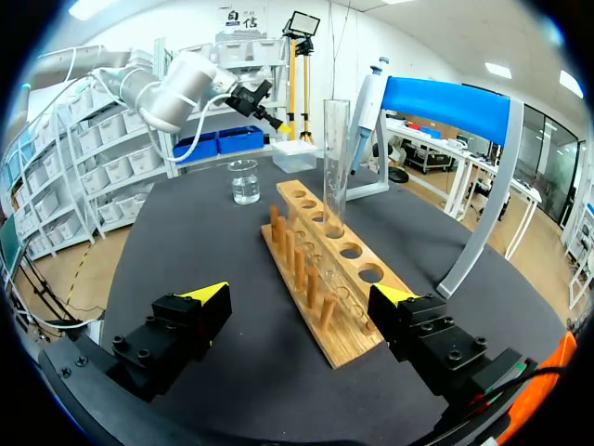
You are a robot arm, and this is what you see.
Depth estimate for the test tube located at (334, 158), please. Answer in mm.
150
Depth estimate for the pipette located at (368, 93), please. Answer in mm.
267
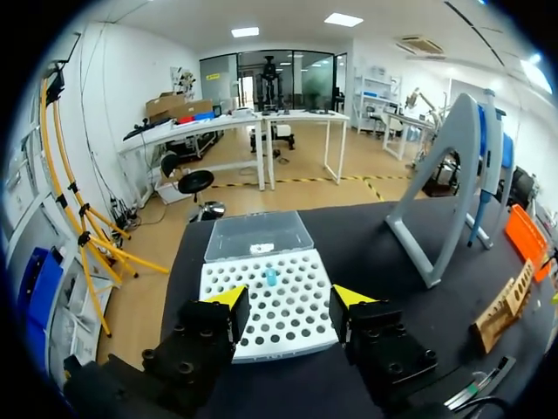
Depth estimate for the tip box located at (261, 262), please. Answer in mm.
189
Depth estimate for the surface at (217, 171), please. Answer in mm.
2284
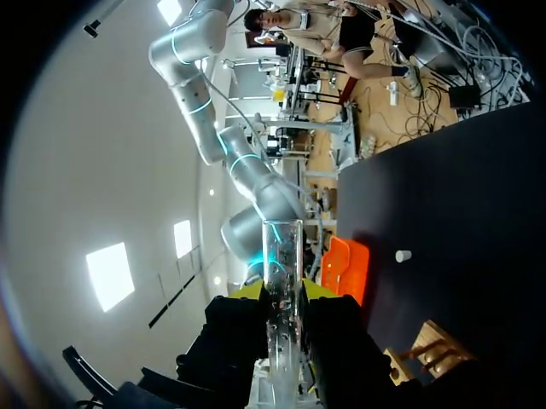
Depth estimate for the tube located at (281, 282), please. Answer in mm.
131
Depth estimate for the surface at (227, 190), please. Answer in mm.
5147
